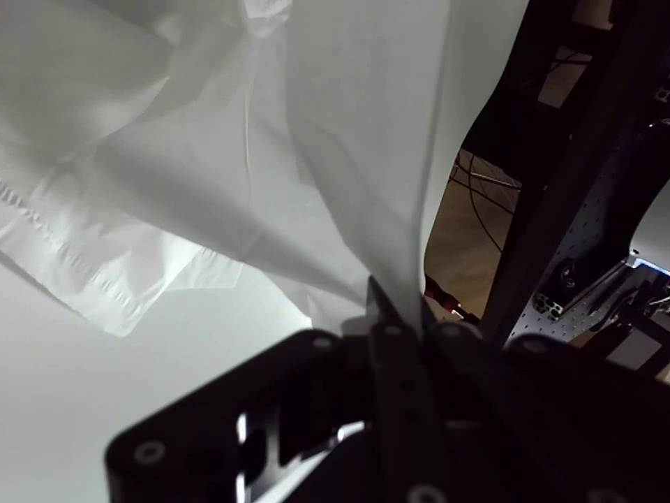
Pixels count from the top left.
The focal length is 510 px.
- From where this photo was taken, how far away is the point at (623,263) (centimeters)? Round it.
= 68
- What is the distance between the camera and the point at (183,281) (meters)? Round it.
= 0.35
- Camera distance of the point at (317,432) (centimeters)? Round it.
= 12
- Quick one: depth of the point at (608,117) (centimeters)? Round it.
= 51
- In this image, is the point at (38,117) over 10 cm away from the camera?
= Yes
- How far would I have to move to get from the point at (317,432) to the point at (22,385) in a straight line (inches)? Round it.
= 11
